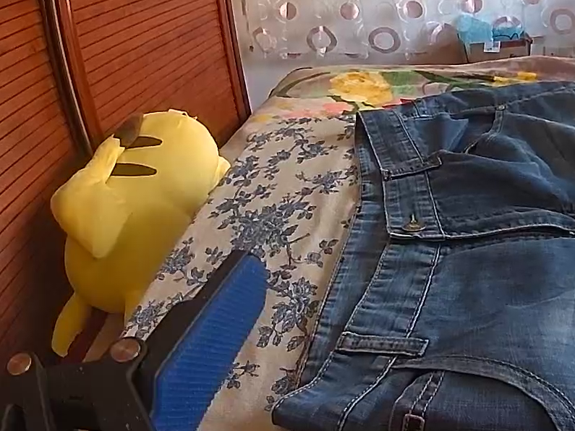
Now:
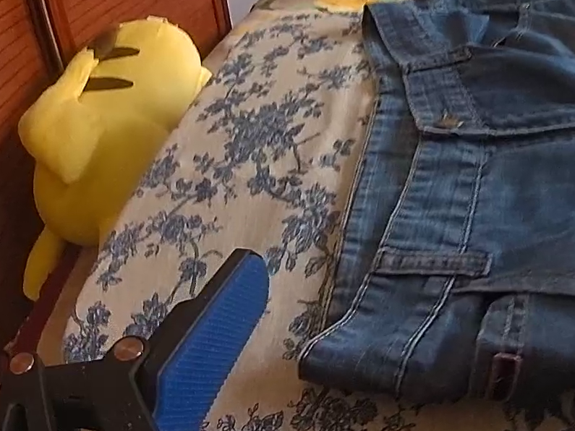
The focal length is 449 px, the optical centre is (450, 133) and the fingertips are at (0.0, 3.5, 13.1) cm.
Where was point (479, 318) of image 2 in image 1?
[404, 388]
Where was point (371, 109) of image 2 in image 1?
[353, 213]
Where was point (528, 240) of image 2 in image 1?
[462, 328]
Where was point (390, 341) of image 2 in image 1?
[338, 400]
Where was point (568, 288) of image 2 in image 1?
[474, 369]
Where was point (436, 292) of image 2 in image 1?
[381, 367]
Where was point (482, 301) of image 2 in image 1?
[412, 375]
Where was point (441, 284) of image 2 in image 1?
[386, 361]
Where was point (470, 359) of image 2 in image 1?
[389, 416]
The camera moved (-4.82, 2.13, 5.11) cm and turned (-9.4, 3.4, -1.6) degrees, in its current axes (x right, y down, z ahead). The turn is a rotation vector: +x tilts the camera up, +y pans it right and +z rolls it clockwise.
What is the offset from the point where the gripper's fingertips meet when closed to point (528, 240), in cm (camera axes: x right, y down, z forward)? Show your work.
Match in image 1: (462, 328)
Lens distortion: large, but it has little effect on this depth
Without the rotation = (462, 328) rotated by (9.4, -3.4, 1.6) degrees = (431, 246)
Shift in x = 431 - 528 = -97 px
Pixels from centre = 431 - 450 = -19 px
Depth = (focal length * move right - pixels from centre * move ahead) / shift = (449 * (-4.82) - (-19) * 5.11) / (-97) = (-2164.18 - (-97.09)) / (-97) = -2067.09 / (-97) = 21.3 cm
Right of the camera ~ 3.8 cm
Down from the camera ~ 5.2 cm
Offset = (right, down, depth) - fingertips = (3.8, 5.2, 21.3) - (0.0, 3.5, 13.1) = (3.8, 1.7, 8.2) cm
Would closing now pinch that exact spot? no
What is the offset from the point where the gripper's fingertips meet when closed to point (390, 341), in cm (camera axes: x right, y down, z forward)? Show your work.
Match in image 1: (338, 400)
Lens distortion: too large to triangulate
Depth by eye ~ 15.5 cm
Right of the camera ~ -2.2 cm
Down from the camera ~ 7.8 cm
Offset = (right, down, depth) - fingertips = (-2.2, 7.8, 15.5) - (0.0, 3.5, 13.1) = (-2.2, 4.3, 2.4) cm
Would closing now pinch that exact spot? no
